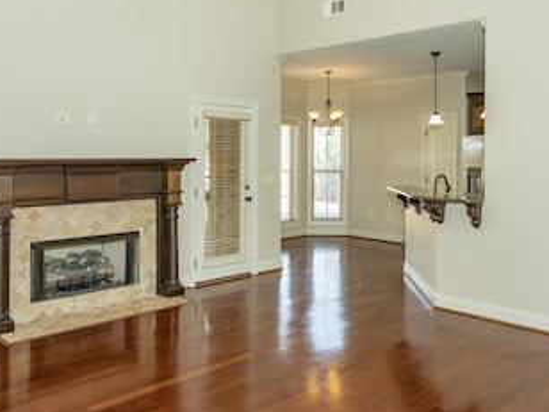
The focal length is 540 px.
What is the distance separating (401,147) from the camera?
8.98m

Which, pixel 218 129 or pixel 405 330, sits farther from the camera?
pixel 218 129

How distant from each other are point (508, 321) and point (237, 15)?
4.46m

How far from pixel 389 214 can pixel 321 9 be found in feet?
13.7

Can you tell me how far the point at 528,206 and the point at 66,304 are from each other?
4269mm

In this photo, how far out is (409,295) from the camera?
18.8ft

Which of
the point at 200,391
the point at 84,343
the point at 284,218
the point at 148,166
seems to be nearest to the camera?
the point at 200,391

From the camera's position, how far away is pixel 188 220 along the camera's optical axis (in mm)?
6235

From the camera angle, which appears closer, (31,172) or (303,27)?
(31,172)

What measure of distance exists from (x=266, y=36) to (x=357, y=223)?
167 inches

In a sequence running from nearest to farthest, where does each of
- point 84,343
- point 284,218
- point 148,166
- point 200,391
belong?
1. point 200,391
2. point 84,343
3. point 148,166
4. point 284,218

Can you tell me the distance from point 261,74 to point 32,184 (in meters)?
3.01

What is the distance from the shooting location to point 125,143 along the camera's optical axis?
18.6ft

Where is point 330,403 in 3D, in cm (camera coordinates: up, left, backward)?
(-117, -35, -335)

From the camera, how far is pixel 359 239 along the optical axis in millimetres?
9458

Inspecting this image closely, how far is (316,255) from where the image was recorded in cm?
798

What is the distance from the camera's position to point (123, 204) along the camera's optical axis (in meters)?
5.61

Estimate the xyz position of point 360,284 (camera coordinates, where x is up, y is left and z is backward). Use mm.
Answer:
(-879, -1003, -6228)

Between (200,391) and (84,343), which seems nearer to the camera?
(200,391)

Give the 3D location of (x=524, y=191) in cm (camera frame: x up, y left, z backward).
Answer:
(13, -218, -456)

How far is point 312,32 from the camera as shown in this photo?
6254 mm

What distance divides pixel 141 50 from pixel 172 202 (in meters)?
1.61

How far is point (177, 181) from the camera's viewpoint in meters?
5.84
